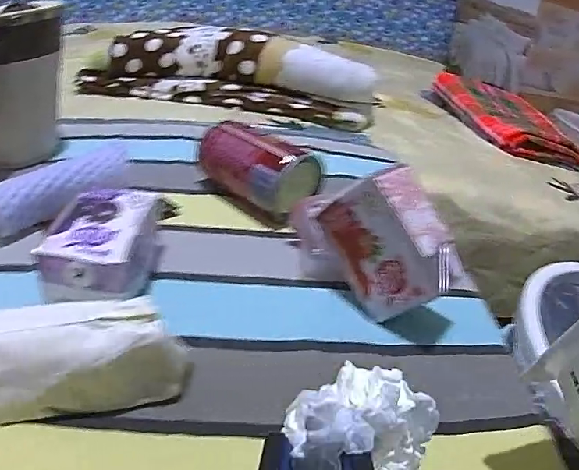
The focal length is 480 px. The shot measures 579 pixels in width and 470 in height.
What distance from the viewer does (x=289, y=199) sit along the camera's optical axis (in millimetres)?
327

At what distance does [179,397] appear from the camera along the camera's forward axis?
198 millimetres

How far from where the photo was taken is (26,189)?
10.81 inches

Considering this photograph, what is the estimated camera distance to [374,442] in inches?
4.33

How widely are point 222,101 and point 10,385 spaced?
2.187ft

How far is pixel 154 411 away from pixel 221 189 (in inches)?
8.18

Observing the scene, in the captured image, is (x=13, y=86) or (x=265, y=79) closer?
(x=13, y=86)

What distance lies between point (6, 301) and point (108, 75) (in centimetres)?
63.1

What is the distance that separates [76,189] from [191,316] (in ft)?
0.434

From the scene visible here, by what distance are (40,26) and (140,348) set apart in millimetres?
290

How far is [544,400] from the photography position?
232 mm

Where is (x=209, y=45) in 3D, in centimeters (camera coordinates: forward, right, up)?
(75.5, -13.3, 32.1)

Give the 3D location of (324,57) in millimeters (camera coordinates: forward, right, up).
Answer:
(753, 53, 295)

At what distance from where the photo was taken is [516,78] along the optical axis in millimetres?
1145

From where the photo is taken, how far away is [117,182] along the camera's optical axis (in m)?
0.324

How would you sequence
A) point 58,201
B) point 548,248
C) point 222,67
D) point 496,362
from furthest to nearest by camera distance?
point 222,67 > point 548,248 > point 58,201 > point 496,362

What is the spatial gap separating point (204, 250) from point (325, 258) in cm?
7.5

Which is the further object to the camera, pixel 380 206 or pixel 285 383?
pixel 380 206

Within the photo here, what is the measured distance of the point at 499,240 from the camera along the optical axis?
63.6 cm

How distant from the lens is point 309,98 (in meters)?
0.782

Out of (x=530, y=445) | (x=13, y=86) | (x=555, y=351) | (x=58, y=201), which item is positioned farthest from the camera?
(x=13, y=86)

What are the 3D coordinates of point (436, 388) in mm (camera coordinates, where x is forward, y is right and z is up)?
(224, 74, -75)
